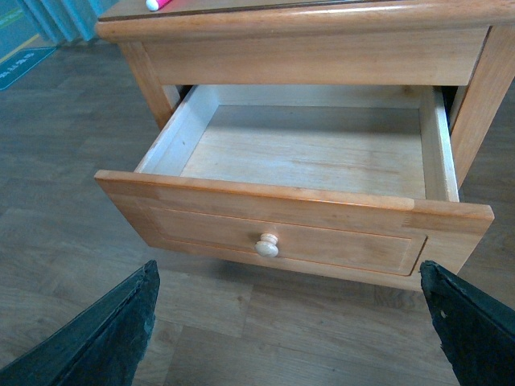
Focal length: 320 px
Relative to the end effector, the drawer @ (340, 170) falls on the right.
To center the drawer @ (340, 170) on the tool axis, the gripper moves 4.0 in right and 4.5 in down.
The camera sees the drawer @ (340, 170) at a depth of 17.0 in.
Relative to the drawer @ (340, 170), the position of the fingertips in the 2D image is lower.
